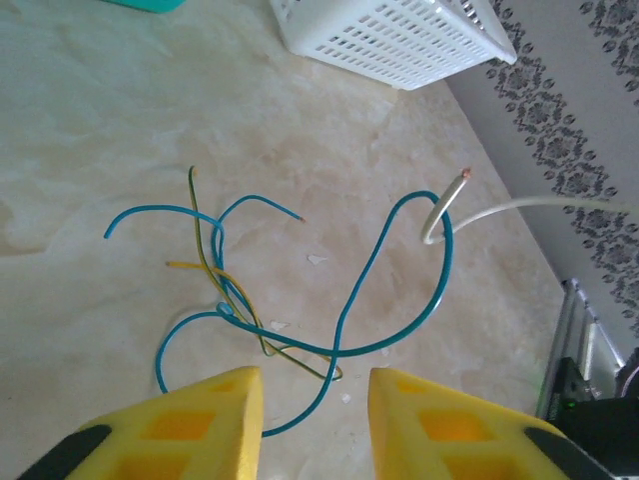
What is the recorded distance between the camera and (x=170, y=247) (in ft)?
0.568

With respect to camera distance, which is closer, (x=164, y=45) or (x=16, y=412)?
(x=16, y=412)

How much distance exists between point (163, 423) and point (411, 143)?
37.4cm

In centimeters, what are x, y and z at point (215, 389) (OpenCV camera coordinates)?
(-2.0, 2.9, 7.8)

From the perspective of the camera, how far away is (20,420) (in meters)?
0.117

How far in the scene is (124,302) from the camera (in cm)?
15.1

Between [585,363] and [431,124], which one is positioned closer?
[431,124]

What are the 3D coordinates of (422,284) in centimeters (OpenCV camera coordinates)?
(8.5, 3.2, 30.3)

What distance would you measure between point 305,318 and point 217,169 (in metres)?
0.092

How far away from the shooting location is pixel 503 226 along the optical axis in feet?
1.593

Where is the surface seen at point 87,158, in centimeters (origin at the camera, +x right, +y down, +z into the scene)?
(-9.5, -3.6, 16.3)

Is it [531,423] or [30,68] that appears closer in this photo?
[531,423]

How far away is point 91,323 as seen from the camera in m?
0.141

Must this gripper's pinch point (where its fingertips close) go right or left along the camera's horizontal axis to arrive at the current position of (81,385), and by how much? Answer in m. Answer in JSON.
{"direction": "left", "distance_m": 0.079}

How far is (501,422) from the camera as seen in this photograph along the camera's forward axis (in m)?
0.066

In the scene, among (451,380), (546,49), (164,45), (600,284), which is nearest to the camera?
(164,45)

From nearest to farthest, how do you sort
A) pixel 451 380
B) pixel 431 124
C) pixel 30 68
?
pixel 30 68
pixel 451 380
pixel 431 124

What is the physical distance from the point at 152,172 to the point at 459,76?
59.0 centimetres

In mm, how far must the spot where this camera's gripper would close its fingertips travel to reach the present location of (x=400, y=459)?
32

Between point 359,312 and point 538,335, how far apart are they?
11.37 inches

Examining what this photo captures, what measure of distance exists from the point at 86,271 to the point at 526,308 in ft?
1.425

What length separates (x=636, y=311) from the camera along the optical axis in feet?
1.879

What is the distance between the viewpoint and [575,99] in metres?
0.547

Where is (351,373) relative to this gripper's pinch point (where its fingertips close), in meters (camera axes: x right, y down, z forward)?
(0.021, 0.037, 0.123)

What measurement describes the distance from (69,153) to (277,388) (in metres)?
0.135

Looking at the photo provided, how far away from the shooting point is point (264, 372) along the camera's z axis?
180mm

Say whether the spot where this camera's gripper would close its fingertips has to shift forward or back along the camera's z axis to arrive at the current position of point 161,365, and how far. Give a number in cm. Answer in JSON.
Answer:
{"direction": "forward", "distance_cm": 5.7}
